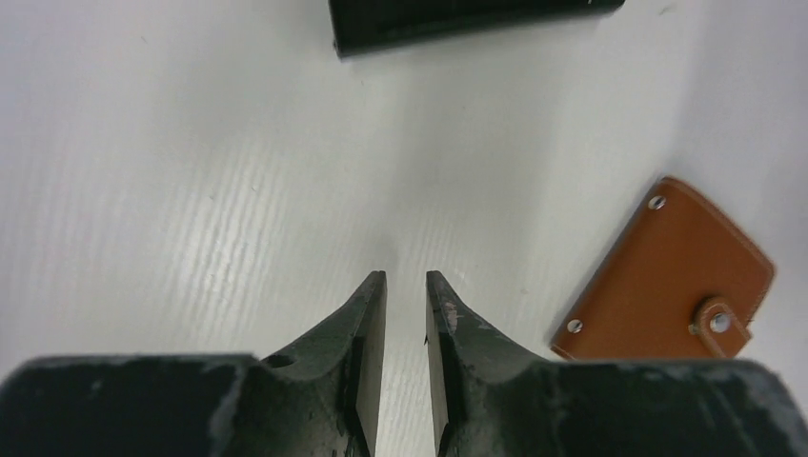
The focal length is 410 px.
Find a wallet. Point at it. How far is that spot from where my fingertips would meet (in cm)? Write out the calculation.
Where the fingertips would meet: pixel (405, 281), depth ≈ 14.9 cm
Wallet: pixel (669, 302), depth ≈ 19.5 cm
Forward = object depth - fingertip depth = 19.5 - 14.9 = 4.6 cm
Right of the fingertips ≈ 12.6 cm
Down from the fingertips ≈ 1.6 cm
Distance = √(forward² + right² + down²) = √(4.6² + 12.6² + 1.6²) = 13.5 cm
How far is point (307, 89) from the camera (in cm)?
17.5
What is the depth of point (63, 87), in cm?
15.8
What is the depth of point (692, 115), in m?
0.211
